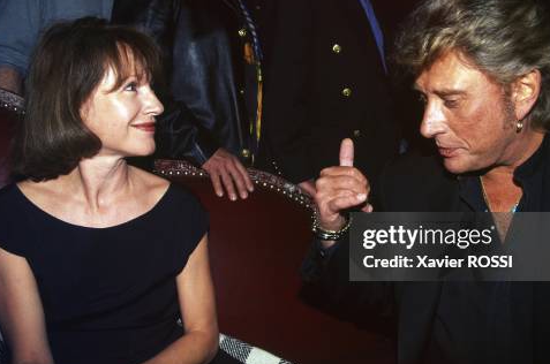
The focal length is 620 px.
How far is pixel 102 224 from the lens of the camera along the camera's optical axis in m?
1.83

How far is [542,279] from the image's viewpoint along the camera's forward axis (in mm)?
1680

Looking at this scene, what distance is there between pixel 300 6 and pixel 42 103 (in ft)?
3.51

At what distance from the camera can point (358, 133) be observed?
252 cm

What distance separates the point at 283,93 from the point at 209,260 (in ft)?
2.52

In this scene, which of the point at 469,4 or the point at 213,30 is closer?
the point at 469,4

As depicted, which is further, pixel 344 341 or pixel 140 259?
pixel 344 341

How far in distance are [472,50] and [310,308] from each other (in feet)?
3.32

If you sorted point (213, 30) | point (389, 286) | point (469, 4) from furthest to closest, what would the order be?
point (213, 30) → point (389, 286) → point (469, 4)

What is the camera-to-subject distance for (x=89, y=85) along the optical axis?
69.3 inches

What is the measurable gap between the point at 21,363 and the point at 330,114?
145 cm

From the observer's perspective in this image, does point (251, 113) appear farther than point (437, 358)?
Yes

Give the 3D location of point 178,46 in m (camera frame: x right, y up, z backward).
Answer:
(-0.38, 0.53, -2.38)

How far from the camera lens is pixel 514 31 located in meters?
1.65

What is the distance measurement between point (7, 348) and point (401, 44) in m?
1.42

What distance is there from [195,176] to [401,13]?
1845 mm

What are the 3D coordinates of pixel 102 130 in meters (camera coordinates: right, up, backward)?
(-0.50, 0.15, -1.80)

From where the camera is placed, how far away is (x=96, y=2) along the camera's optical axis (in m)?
2.47

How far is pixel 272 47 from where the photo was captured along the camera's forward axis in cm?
241

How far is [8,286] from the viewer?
1717mm

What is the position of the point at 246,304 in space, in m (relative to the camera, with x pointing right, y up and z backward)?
(-0.09, -0.40, -2.02)

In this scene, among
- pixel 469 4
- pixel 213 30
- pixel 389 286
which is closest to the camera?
pixel 469 4

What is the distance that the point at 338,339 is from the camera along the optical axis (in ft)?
7.17
